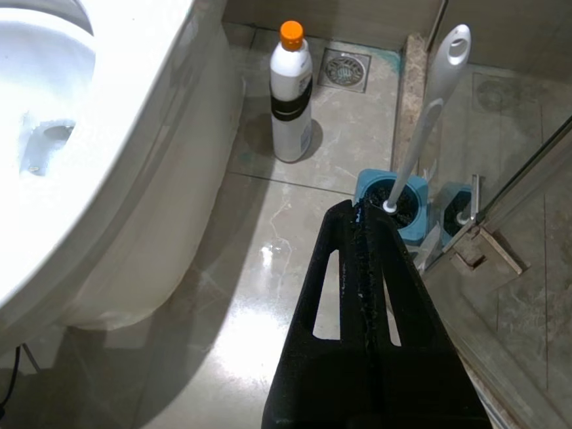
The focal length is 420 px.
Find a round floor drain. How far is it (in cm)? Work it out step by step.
Pixel: (343, 69)
Endpoints: (326, 75), (363, 67)
Size in pixels = sqrt((363 - 326)**2 + (75 - 67)**2) = 38 px
Actual size ~ 7.8 cm
Depth = focal length * actual size / size in pixels = 420 * 7.8 / 38 = 86.2 cm
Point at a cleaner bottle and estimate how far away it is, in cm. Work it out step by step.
Pixel: (290, 64)
Endpoints: (271, 91), (311, 91)
Size in pixels = 311 - 271 = 40 px
Actual size ~ 6.0 cm
Depth = focal length * actual size / size in pixels = 420 * 6.0 / 40 = 63.0 cm
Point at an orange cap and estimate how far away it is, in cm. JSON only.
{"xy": [290, 28], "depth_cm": 54.9}
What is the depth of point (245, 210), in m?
0.73
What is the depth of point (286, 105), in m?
0.63
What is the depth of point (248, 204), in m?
0.74
